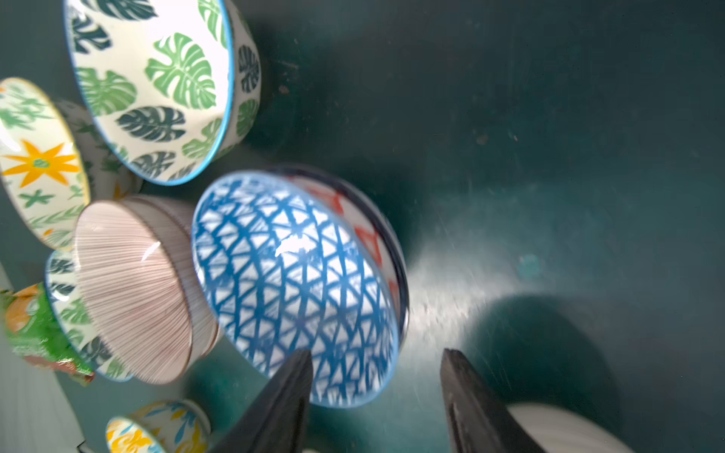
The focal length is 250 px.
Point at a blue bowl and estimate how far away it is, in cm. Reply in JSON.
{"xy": [295, 290], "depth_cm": 15.9}
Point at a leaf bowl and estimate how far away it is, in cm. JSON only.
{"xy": [170, 74], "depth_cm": 17.7}
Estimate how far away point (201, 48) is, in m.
0.17
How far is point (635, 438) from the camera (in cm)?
15.0
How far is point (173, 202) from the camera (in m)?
0.16
